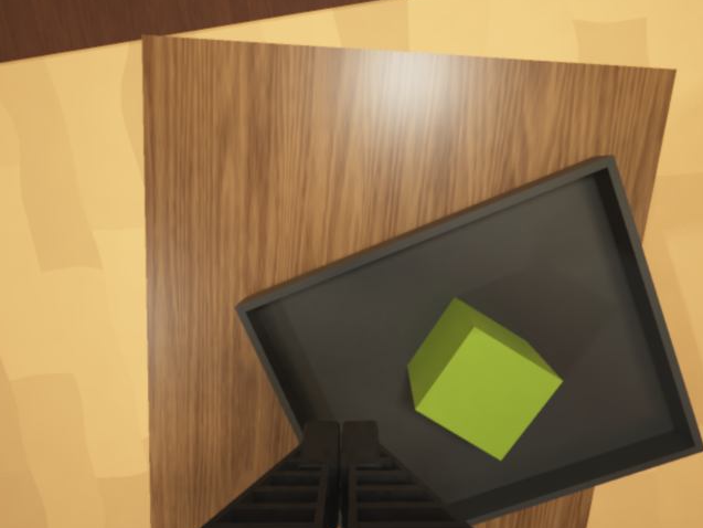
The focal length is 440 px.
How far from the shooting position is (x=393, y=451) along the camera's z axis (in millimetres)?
250

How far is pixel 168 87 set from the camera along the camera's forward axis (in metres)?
0.218

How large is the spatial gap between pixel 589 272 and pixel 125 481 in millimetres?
287

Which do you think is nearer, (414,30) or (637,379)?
(414,30)

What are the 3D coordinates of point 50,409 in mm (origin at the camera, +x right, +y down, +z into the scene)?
(-174, 84, 258)

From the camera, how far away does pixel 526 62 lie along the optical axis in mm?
208

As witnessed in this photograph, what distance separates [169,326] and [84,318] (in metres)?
0.048

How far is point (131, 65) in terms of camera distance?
21.7cm

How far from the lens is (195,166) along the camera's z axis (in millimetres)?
225

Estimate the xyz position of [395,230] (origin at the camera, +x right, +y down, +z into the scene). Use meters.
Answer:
(0.023, -0.017, 0.227)

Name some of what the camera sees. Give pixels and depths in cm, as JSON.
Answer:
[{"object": "cube", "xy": [479, 379], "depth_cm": 19.0}, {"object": "tray", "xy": [531, 287], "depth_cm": 22.7}]

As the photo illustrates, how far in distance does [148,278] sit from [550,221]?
21.1cm

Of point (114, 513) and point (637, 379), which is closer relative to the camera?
point (637, 379)

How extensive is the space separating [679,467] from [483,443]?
0.138m

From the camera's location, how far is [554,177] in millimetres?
204

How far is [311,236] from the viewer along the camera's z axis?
23.0 cm

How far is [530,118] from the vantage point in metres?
0.213

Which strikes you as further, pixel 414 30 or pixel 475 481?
pixel 475 481
